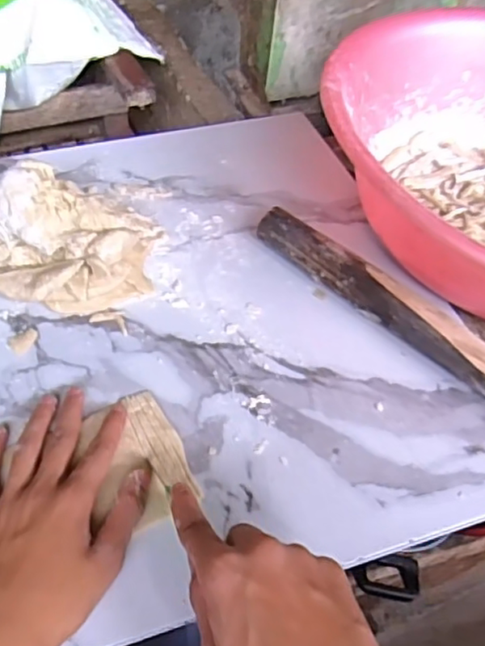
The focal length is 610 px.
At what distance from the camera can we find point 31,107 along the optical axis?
3.708 feet

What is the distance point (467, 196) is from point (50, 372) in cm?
42.9

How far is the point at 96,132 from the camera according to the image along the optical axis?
4.161 ft

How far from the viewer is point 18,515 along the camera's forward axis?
0.357m

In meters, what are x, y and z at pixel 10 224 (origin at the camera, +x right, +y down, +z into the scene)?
(-0.194, -0.082, 0.504)

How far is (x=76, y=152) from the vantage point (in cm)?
65.2

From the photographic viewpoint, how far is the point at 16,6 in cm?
97.2

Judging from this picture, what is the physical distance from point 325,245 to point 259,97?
63.7 centimetres

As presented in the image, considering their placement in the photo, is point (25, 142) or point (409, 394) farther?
point (25, 142)

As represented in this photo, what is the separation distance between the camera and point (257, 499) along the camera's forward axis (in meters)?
0.408

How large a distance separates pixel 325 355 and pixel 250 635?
250 millimetres

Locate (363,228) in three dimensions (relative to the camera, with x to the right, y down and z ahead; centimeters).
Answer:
(11.5, -9.1, 59.3)

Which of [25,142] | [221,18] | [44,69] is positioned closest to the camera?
[44,69]

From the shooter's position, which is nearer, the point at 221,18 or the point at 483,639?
the point at 483,639

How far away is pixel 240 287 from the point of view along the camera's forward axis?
1.749 ft

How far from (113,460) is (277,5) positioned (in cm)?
80.3

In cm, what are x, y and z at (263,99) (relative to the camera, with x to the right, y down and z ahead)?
(3.6, -38.5, 106.4)

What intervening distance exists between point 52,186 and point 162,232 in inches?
4.28

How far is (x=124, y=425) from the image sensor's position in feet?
1.419

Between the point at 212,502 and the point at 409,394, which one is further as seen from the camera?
the point at 409,394

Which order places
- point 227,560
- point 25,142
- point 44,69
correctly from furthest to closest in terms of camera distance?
point 25,142 → point 44,69 → point 227,560

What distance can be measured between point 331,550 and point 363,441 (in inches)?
3.36

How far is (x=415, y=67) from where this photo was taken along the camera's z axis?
65.2cm
